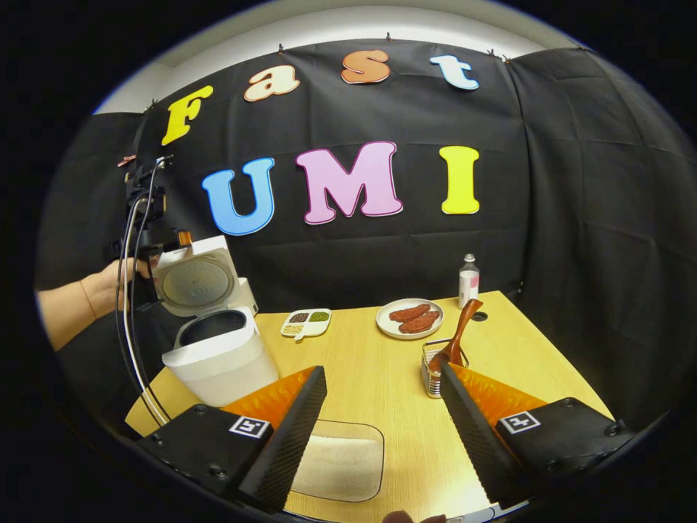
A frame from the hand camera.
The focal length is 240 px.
Can you tell how far the spot at pixel column 474, row 386 is from the camera? Roughly is fine. Tell me briefly.
=> 91 mm from the camera.
How far are the spot at pixel column 273, row 373 and the spot at pixel column 303, row 190 from each other? Roughly is fine. Tell me briefly.
=> Just about 659 mm.
depth from camera for the spot at pixel column 373, row 206
Roughly is fine. Answer in a sentence.
=> I'd estimate 794 mm.
What's the distance from my viewpoint to the spot at pixel column 271, row 142? Roughly is fine. Answer in a sentence.
=> Its depth is about 728 mm.
Tell me the distance from the viewpoint to the spot at pixel column 393, row 221. Roughly is fine. Tell me briefly.
=> About 807 mm from the camera.
I want to know how far the spot at pixel column 539, row 213 is from the camera. Roughly is fine. Answer in a sentence.
=> That's 702 mm.
Next, the distance between the spot at pixel column 474, row 386 and the spot at pixel column 271, row 142. Roughly is fine. Answer in a sentence.
=> My estimate is 929 mm.
closest to cam between the spot at pixel column 273, row 373 and the spot at pixel column 303, row 190? Answer in a sentence.
=> The spot at pixel column 273, row 373 sits closer.
